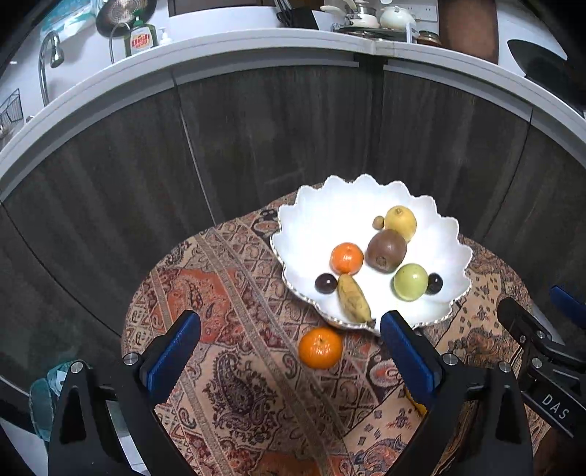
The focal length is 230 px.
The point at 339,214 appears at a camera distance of 37 cm.
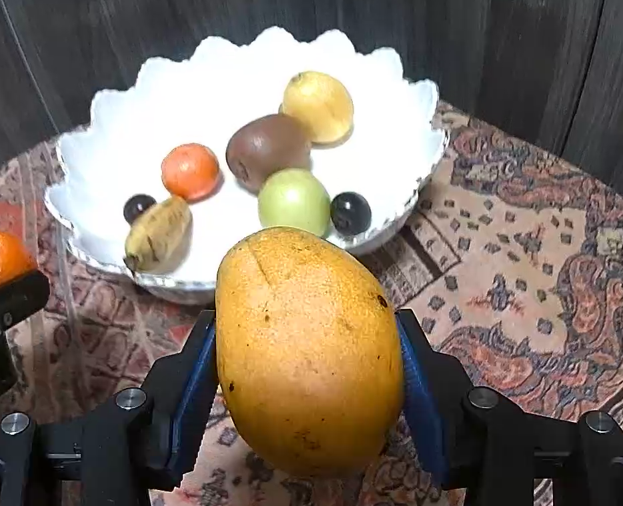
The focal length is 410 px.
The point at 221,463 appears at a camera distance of 19 cm.
